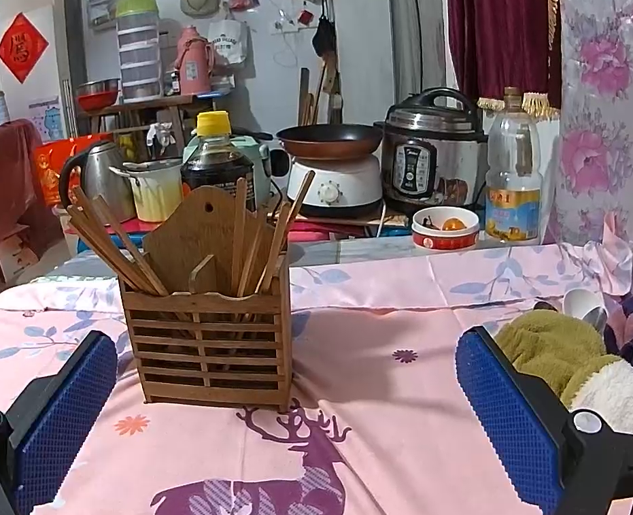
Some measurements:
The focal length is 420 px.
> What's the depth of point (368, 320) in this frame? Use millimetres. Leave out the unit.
506
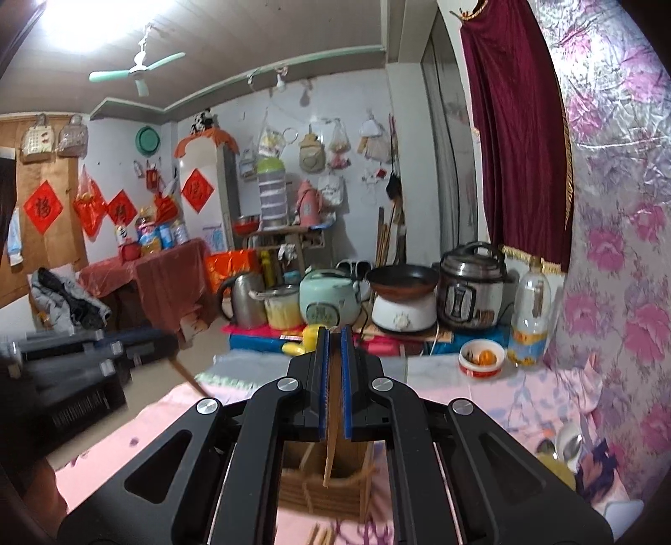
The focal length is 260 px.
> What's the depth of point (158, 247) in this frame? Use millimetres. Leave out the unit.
1507
